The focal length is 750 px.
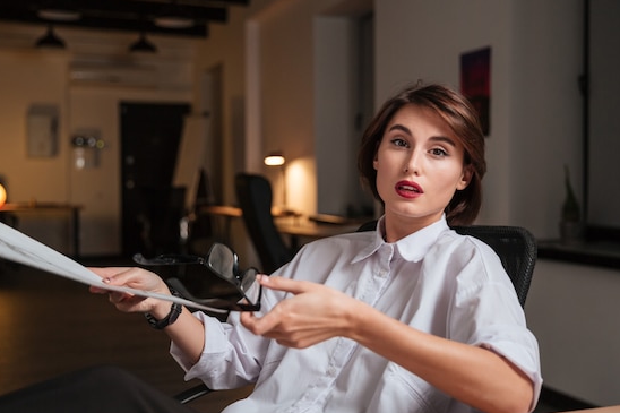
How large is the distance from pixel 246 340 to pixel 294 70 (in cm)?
556

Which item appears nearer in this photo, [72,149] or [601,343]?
[601,343]

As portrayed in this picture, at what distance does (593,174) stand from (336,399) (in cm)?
288

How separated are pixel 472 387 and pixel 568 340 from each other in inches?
102

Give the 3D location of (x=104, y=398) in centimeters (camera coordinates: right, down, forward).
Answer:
(-27, 25, 99)

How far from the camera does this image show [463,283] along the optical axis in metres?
1.28

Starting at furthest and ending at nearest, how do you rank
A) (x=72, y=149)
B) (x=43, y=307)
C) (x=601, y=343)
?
(x=72, y=149)
(x=43, y=307)
(x=601, y=343)

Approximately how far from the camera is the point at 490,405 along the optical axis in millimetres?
1125

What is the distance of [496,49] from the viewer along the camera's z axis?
4.01 m

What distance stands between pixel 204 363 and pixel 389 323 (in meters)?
0.60

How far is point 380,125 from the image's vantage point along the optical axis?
5.09ft

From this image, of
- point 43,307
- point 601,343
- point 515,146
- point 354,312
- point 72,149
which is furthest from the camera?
point 72,149

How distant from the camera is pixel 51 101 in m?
10.8

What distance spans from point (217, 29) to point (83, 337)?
5241 millimetres

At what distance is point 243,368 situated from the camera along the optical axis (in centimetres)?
162

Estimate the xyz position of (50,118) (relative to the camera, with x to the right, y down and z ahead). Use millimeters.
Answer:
(-3691, -1254, 10730)

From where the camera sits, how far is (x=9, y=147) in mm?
10604

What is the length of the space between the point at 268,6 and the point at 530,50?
156 inches

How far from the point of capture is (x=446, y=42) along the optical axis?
445 cm

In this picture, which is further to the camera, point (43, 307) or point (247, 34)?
point (247, 34)

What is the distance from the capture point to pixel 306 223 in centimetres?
628

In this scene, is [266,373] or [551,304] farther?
[551,304]

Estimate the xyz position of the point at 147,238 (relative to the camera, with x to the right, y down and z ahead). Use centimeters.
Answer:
(-185, 36, 861)
